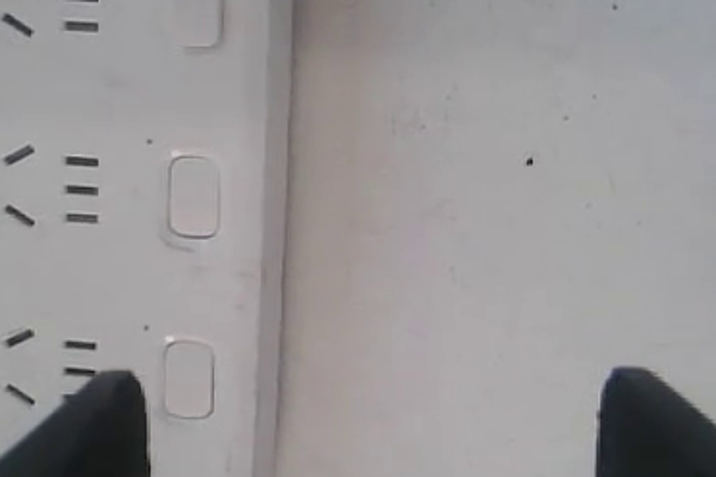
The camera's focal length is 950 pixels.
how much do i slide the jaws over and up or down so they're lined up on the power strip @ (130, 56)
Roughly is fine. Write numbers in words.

five centimetres left and two centimetres up

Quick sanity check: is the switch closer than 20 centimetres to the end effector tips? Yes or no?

yes

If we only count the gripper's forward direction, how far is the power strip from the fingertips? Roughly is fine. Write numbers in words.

eleven centimetres

